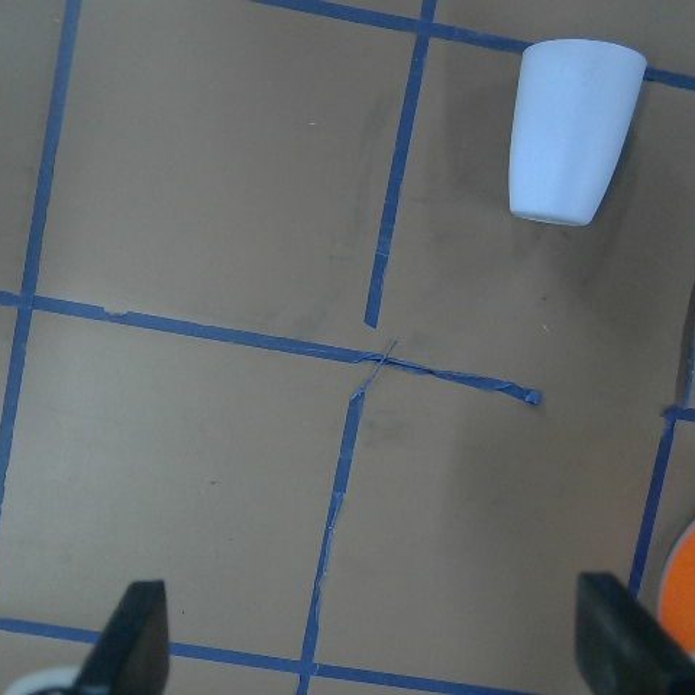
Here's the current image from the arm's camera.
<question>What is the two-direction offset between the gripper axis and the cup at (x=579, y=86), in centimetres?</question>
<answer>15.1 to the right, 19.6 up</answer>
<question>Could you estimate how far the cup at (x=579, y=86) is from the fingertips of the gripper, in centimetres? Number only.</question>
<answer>37.9</answer>
